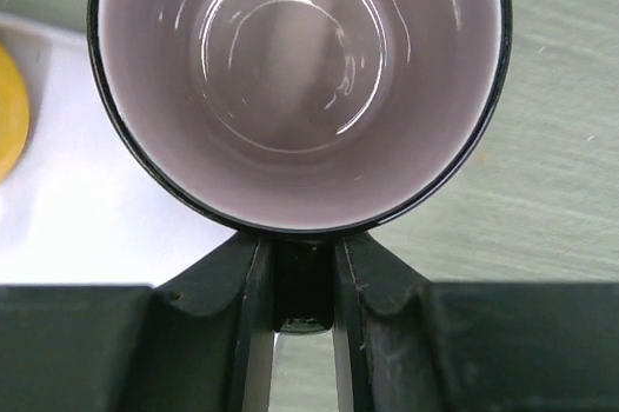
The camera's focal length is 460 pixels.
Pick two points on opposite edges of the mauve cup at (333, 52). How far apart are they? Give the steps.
True size ≈ 8.9 cm
Edges: (91, 52), (508, 52)
Size in pixels = 508 − 91 = 417 px
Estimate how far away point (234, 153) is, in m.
0.135
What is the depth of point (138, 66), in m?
0.107
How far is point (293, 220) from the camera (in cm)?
10.3
